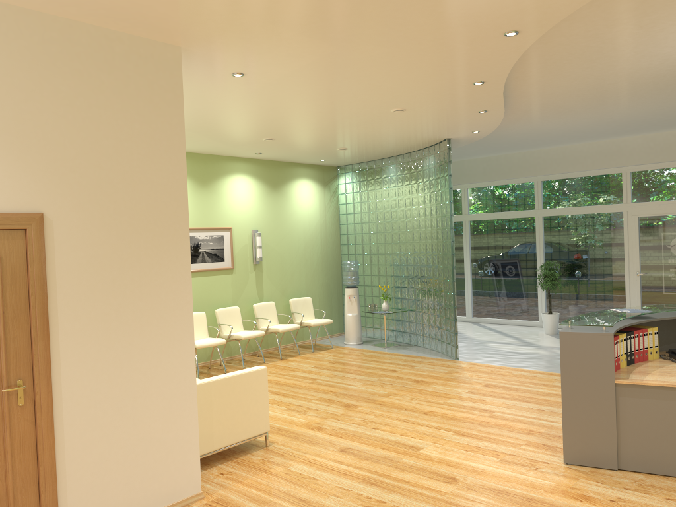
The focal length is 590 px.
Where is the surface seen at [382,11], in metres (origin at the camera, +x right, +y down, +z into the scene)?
(0.29, -1.57, 3.79)

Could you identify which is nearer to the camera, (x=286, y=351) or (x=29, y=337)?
(x=29, y=337)

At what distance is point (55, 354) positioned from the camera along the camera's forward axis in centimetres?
361

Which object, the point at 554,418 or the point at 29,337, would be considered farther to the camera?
the point at 554,418

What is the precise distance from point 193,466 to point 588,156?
925 cm

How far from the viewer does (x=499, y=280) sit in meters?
12.3

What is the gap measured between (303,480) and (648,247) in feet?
27.2

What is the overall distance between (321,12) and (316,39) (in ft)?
1.64

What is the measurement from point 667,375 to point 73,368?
4.38 metres

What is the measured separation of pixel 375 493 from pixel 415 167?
6580 mm

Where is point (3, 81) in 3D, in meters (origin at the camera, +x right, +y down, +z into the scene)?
(-1.95, -1.00, 3.42)

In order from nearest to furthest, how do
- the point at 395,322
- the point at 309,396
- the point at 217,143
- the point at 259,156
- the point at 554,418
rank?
the point at 554,418 < the point at 309,396 < the point at 217,143 < the point at 259,156 < the point at 395,322

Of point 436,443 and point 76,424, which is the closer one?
point 76,424

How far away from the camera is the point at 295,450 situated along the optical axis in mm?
5297

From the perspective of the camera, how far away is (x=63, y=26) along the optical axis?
3.67 meters

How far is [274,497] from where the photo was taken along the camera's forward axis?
4.33m

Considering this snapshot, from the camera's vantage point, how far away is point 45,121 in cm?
359

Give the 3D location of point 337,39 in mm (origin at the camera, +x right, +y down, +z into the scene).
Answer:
(-7, -1565, 4289)

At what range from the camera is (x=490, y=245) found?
40.5 ft

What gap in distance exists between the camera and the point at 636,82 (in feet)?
21.4

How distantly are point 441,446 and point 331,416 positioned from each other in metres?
1.45

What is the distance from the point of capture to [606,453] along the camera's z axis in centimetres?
458

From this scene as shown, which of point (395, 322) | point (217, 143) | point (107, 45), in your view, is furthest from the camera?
point (395, 322)
